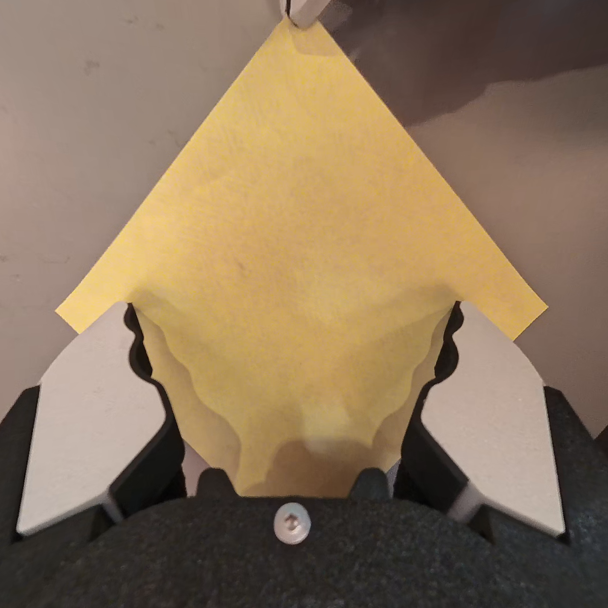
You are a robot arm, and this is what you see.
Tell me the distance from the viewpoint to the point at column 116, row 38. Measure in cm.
14.0 cm
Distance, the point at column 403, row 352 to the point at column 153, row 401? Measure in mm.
101 mm
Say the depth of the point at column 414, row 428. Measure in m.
0.070 m
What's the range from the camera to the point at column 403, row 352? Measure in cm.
13.4 cm
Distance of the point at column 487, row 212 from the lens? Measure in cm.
14.0 cm
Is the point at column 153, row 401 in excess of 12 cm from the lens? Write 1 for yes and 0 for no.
0
